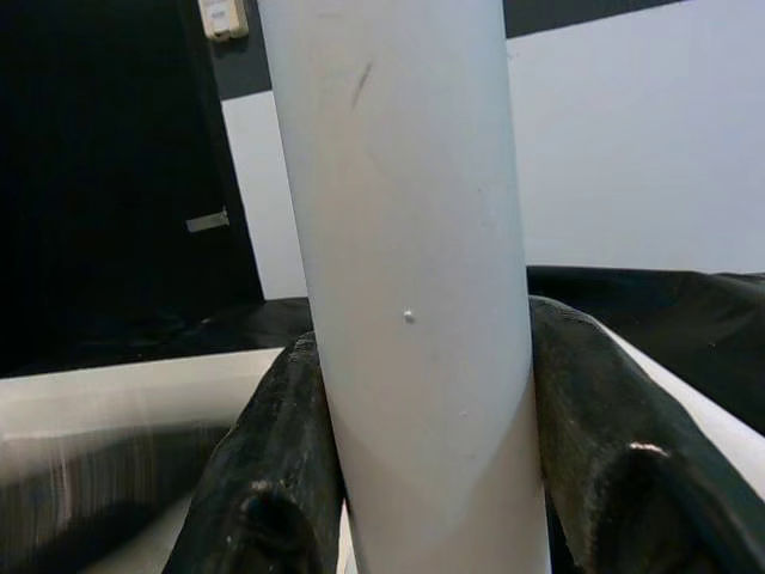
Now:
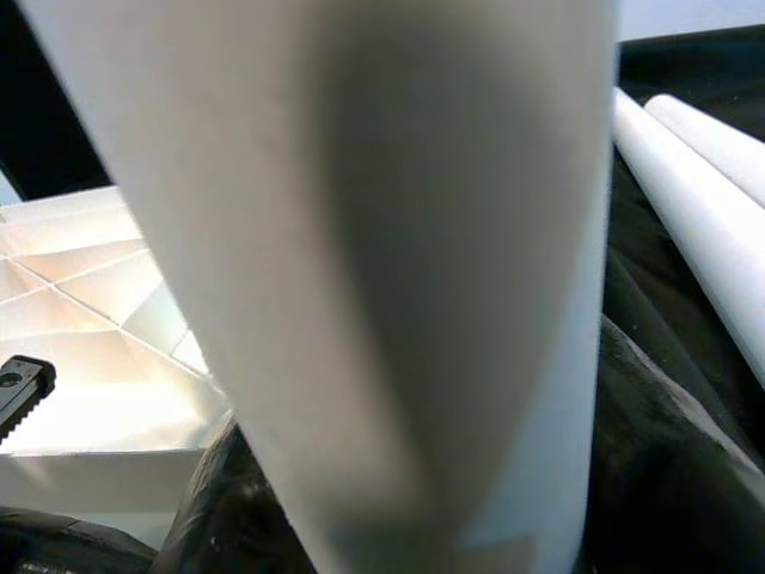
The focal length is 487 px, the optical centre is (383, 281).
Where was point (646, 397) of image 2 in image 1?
on the gripper
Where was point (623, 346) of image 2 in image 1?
on the gripper
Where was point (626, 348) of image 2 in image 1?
on the gripper
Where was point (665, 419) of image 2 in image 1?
on the gripper
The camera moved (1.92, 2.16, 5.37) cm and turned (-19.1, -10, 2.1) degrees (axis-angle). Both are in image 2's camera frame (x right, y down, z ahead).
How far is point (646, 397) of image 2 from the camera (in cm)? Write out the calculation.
Same point in image 1: it moves with the camera, so can't triangulate
Depth by eye: about 6.3 cm
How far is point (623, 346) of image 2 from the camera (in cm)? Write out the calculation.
Same point in image 1: it moves with the camera, so can't triangulate
Depth by eye: about 7.2 cm
